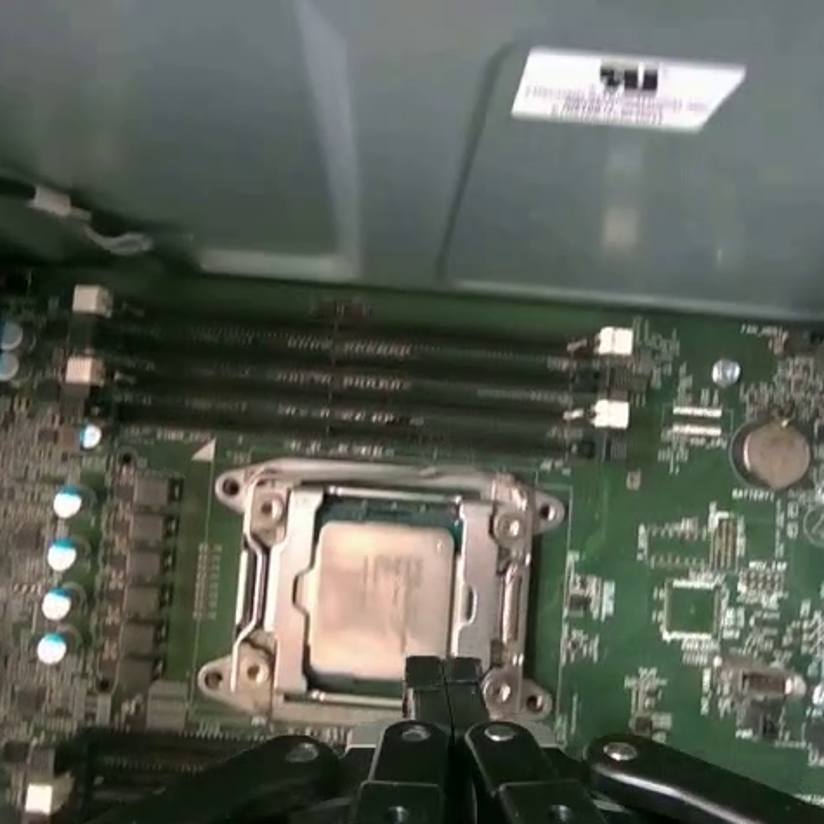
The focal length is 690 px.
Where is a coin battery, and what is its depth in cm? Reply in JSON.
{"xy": [772, 453], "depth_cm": 20.2}
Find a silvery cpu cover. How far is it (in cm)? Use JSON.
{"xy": [514, 575], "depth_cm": 19.7}
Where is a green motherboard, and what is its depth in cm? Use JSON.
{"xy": [680, 590], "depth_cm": 20.4}
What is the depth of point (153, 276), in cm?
20.7
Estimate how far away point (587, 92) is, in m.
0.102
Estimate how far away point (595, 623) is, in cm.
20.3
